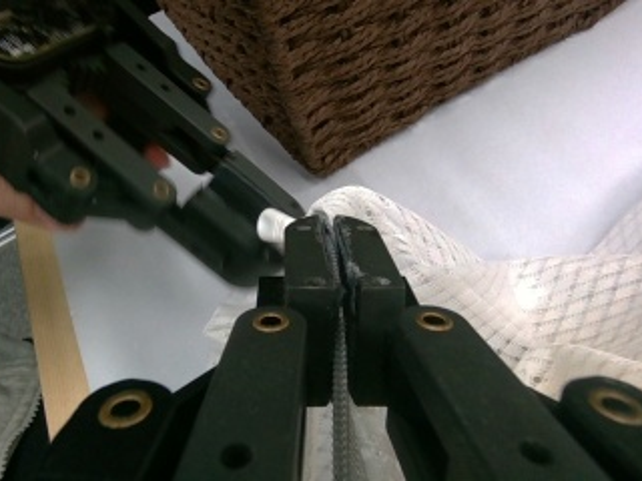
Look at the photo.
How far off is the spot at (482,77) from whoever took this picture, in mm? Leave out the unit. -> 248
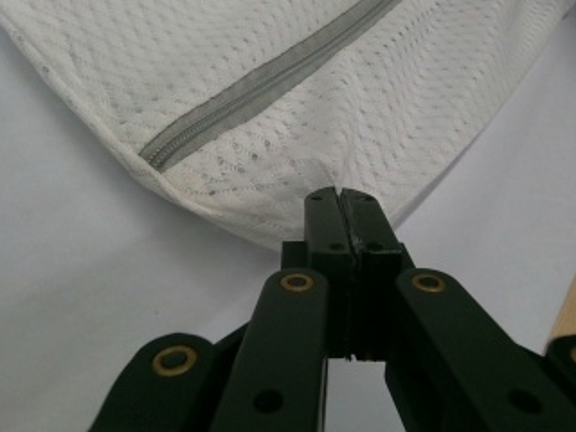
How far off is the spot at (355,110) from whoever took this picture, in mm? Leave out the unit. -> 154
